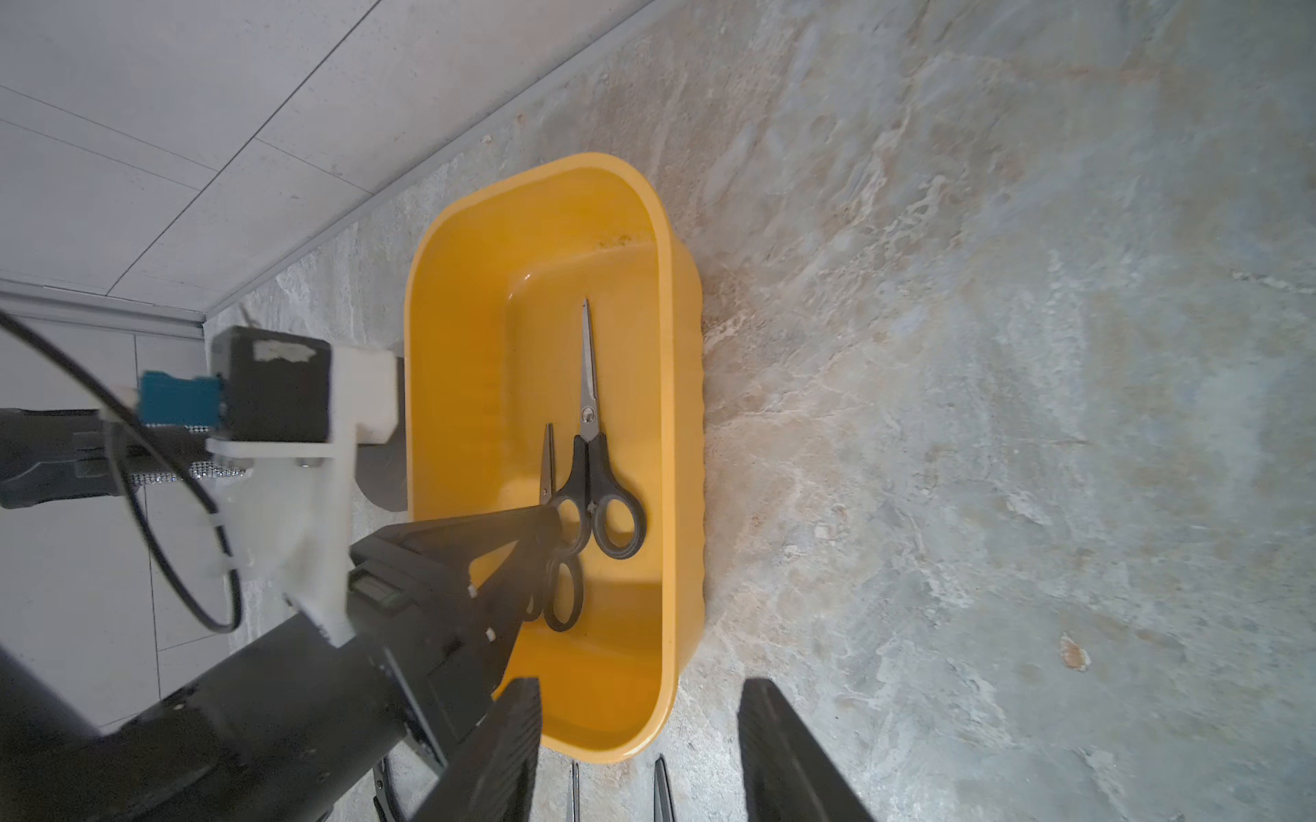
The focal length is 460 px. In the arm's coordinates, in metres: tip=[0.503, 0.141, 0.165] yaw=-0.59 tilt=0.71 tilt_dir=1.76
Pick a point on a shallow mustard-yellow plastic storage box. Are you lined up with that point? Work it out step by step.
Shallow mustard-yellow plastic storage box: at (564, 235)
Spot straight below the gripper: (801, 554)
Gap right in the image ≈ -0.125 m
Gap up in the image ≈ 0.161 m
Image right, in the arm's axes = (cos(yaw), sin(yaw)) = (cos(-0.59), sin(-0.59)) = (0.831, -0.556)
Image up, in the arm's axes = (-sin(yaw), cos(yaw)) = (0.556, 0.831)
Move = gap right · image right + gap up · image up = -0.125 · (0.831, -0.556) + 0.161 · (0.556, 0.831) = (-0.014, 0.203) m
Goal = tip + move = (0.503, 0.141) + (-0.014, 0.203) = (0.489, 0.344) m
Distance to move = √((-0.014)² + 0.203²) = 0.203 m
Lined up (within 0.02 m)? 0.203 ≥ 0.02, so no
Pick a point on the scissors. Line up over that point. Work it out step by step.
Scissors: at (591, 489)
Spot straight below the gripper: (801, 554)
Gap right in the image ≈ -0.114 m
Gap up in the image ≈ 0.025 m
Image right, in the arm's axes = (cos(yaw), sin(yaw)) = (cos(-0.59), sin(-0.59)) = (0.831, -0.556)
Image up, in the arm's axes = (-sin(yaw), cos(yaw)) = (0.556, 0.831)
Move = gap right · image right + gap up · image up = -0.114 · (0.831, -0.556) + 0.025 · (0.556, 0.831) = (-0.081, 0.084) m
Goal = tip + move = (0.503, 0.141) + (-0.081, 0.084) = (0.422, 0.225) m
Distance to move = √((-0.081)² + 0.084²) = 0.117 m
Already lined up (within 0.02 m)? 0.117 ≥ 0.02, so no
